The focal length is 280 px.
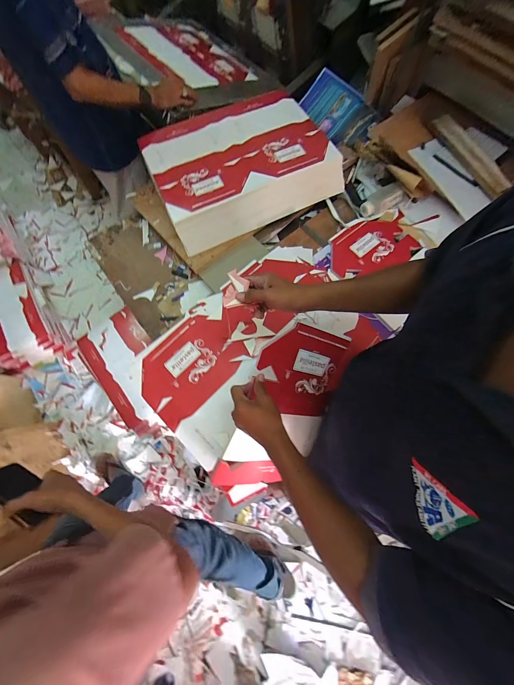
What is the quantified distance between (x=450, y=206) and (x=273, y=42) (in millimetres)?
1071

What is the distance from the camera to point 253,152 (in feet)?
2.796

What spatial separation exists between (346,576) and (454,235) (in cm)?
48.5

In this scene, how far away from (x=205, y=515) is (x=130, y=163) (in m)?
1.533

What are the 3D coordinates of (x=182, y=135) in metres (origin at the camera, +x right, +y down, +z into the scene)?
(-0.243, -0.677, 0.920)

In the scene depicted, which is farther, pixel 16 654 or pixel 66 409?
pixel 66 409

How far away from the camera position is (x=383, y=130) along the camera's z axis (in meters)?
0.912

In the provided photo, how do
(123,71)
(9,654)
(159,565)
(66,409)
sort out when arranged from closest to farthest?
1. (9,654)
2. (159,565)
3. (123,71)
4. (66,409)

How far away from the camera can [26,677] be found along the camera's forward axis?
0.684 ft

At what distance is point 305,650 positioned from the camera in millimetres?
1110

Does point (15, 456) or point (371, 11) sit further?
point (15, 456)

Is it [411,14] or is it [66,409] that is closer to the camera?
[411,14]

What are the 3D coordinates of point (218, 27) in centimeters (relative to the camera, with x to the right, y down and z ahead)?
(-22.5, -185.4, 165.1)

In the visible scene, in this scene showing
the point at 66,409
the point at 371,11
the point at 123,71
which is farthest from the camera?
the point at 66,409

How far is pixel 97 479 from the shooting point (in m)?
1.312

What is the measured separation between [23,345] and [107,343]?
0.508 m

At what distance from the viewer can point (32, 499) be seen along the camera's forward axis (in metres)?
0.507

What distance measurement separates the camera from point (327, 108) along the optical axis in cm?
97.5

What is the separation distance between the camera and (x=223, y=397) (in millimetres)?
693

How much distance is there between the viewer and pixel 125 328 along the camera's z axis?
1.379 metres

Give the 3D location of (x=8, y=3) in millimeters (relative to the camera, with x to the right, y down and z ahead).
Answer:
(-604, -826, 684)

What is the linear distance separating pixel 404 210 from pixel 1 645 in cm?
114.1

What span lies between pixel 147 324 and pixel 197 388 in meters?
0.284
